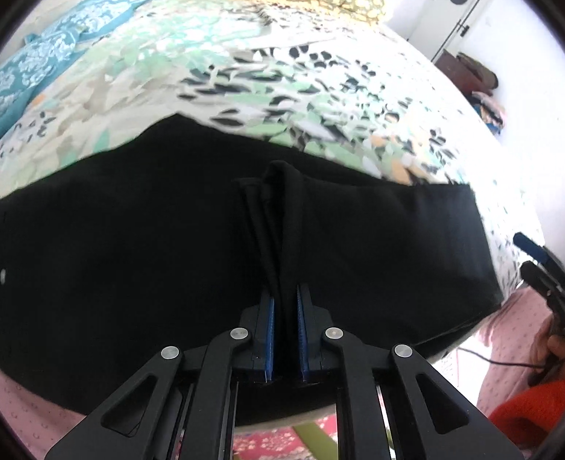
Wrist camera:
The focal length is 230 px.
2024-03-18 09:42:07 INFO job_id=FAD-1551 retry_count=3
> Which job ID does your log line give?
FAD-1551
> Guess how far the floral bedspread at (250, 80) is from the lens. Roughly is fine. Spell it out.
Twenty-eight centimetres.
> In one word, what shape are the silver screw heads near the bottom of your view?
Round
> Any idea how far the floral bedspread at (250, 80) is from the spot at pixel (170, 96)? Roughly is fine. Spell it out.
Twelve centimetres.
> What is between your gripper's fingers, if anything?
A fold of black fabric
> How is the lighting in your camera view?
The scene is brightly lit, though the black cloth shows little detail.
